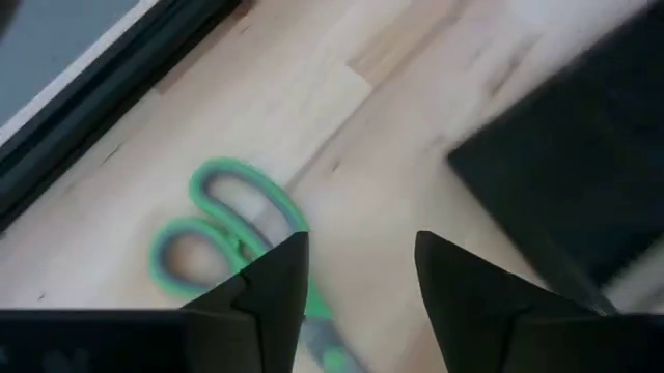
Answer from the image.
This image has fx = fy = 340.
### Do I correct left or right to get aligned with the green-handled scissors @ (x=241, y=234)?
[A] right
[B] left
[B]

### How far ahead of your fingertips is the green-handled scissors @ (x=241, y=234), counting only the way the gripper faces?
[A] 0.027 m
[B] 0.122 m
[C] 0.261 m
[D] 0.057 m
[D]

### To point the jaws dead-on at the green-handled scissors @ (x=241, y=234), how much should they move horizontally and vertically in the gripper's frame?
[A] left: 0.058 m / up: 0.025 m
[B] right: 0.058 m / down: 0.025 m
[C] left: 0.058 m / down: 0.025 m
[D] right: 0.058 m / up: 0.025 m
[C]

